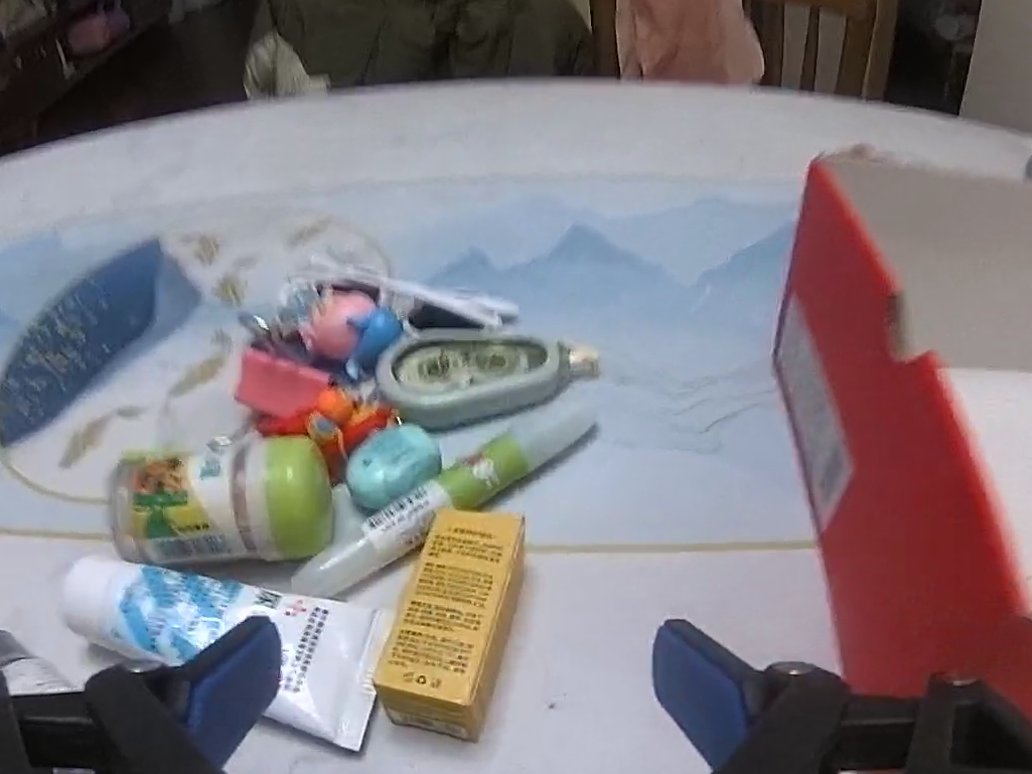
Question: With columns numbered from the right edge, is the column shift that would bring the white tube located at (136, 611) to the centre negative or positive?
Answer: Negative

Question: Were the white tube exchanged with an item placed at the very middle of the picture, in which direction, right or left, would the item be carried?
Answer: Left

